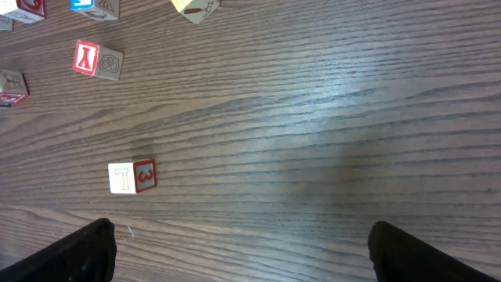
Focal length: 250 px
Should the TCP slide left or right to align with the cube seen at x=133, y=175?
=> left
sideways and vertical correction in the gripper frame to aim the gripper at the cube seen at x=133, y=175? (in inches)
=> left: 4.2, then down: 2.2
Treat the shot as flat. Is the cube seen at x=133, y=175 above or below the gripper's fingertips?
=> above
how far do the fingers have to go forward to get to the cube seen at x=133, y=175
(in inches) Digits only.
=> 4.9
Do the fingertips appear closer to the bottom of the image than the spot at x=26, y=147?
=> yes
